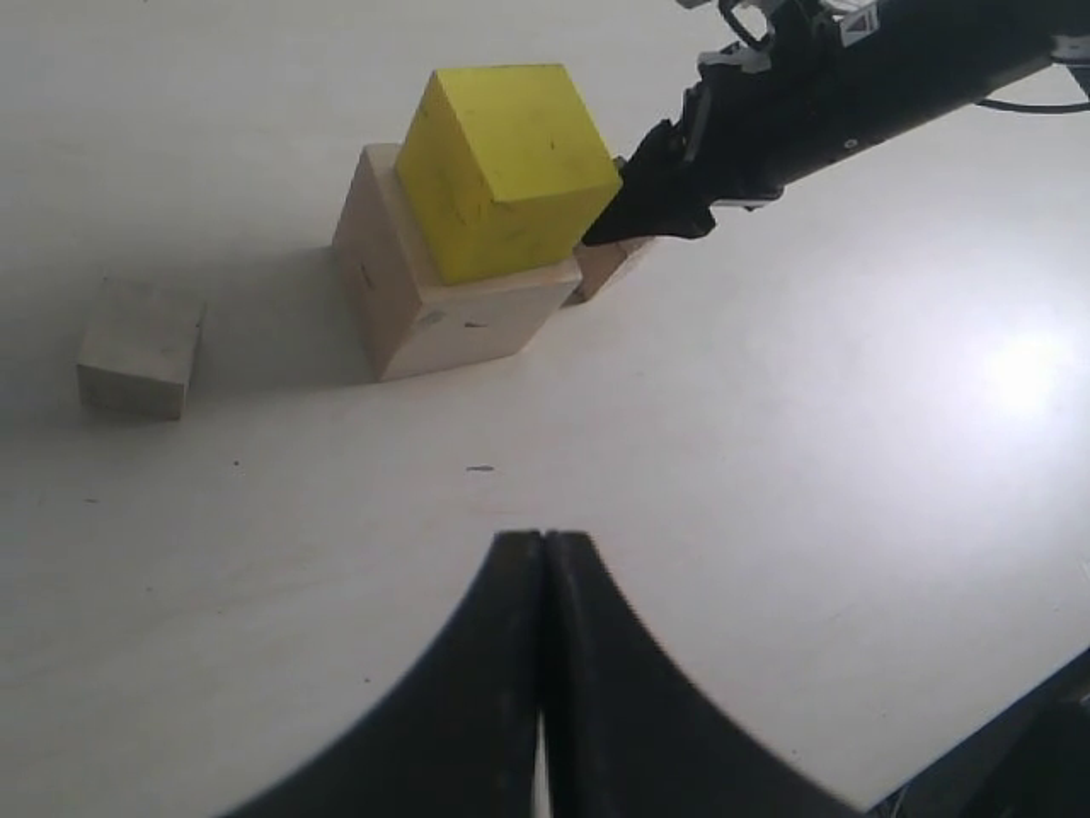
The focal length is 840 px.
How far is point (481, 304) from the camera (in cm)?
35.9
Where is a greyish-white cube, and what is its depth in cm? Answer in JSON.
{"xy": [133, 365], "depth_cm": 32.2}
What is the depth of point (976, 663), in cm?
47.4
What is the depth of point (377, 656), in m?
0.350
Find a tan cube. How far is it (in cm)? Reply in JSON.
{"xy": [426, 324], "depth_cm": 35.7}
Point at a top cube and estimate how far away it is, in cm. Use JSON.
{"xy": [504, 166], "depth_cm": 30.0}
